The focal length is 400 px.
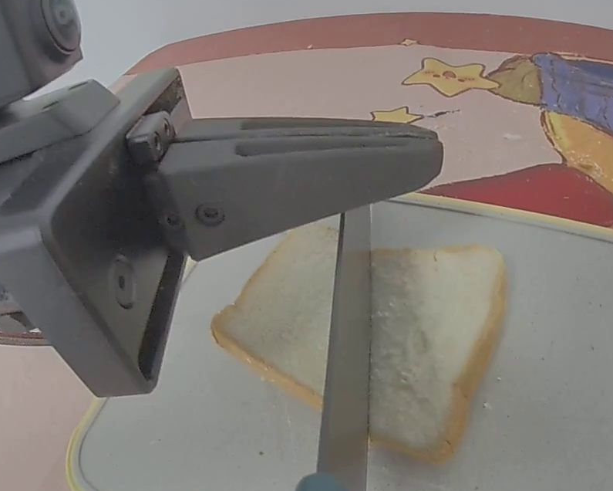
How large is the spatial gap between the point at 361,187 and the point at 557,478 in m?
0.110

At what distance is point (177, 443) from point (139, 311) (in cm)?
9.3

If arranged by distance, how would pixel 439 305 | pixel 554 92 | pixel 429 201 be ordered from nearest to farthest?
1. pixel 439 305
2. pixel 429 201
3. pixel 554 92

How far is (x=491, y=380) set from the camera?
131 millimetres

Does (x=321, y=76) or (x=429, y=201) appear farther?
(x=321, y=76)

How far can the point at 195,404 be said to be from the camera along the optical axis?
0.158 meters

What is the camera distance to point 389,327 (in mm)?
148

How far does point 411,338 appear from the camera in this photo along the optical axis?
0.464 ft

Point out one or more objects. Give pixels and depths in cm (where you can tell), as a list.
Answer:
- grey cutting board (558, 472): 10.2 cm
- knife (347, 366)

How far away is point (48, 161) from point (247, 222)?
0.048 m

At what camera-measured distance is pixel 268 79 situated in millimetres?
367

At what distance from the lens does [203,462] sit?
139 mm

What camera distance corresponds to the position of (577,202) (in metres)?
0.178

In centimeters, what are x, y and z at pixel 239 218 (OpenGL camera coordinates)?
(-1.6, 0.7, -10.0)

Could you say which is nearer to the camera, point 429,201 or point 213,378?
point 213,378

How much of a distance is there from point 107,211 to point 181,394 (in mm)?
113

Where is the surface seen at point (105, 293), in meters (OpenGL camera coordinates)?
(-0.039, -0.008, -0.073)

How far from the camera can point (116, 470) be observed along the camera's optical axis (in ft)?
0.480
